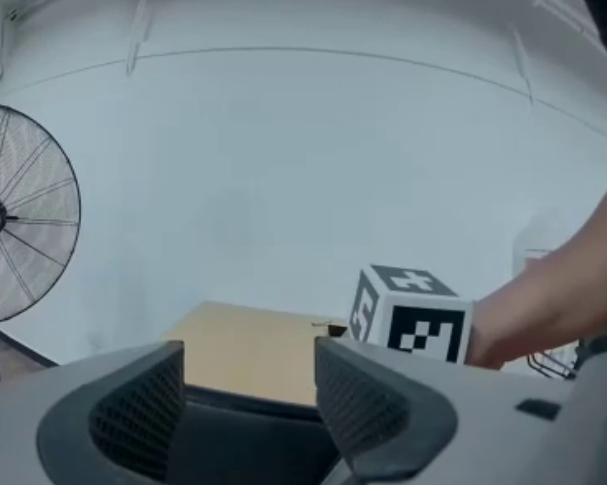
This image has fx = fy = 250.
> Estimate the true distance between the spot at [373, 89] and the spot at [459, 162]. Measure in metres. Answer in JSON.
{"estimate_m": 0.6}
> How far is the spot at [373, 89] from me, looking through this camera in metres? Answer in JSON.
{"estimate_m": 1.3}
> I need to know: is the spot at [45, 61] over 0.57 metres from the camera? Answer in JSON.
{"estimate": true}
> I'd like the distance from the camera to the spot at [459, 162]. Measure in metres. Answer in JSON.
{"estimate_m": 1.3}
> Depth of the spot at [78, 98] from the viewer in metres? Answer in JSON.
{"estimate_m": 1.1}
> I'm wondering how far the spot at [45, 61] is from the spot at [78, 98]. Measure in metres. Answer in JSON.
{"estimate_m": 0.8}
